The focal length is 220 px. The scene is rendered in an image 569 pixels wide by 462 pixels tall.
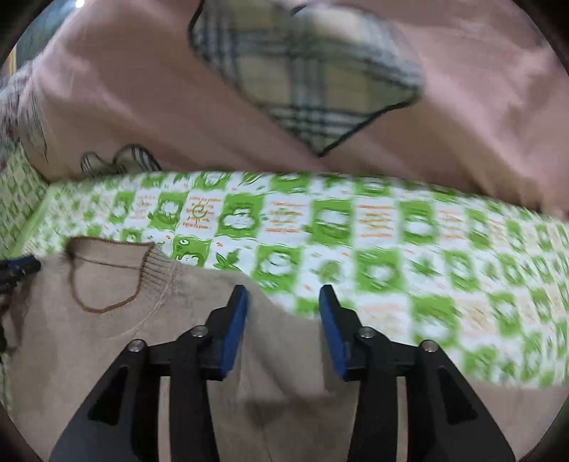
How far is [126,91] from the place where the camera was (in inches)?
5.54

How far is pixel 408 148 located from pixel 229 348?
196 mm

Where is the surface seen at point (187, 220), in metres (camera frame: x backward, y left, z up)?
(-0.150, 0.070, 0.012)

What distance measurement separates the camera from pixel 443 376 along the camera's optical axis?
0.168 ft

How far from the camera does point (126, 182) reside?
17.8 cm

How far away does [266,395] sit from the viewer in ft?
0.32

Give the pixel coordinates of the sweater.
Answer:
[107, 338]

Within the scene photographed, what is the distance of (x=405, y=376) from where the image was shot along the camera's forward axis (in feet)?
0.21

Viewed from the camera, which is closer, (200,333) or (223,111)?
(200,333)

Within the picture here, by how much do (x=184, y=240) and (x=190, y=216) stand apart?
0.063 feet

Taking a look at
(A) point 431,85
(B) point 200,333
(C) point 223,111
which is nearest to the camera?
(B) point 200,333

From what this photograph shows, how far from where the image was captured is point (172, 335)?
0.365 ft

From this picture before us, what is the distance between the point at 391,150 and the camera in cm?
16.4

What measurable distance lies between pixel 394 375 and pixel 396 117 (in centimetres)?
17.7

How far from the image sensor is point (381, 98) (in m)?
0.14

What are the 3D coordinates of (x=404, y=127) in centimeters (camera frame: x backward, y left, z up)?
(-14.6, -10.3, 9.2)

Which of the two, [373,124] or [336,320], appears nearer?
[336,320]

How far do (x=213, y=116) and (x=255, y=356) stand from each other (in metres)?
0.19
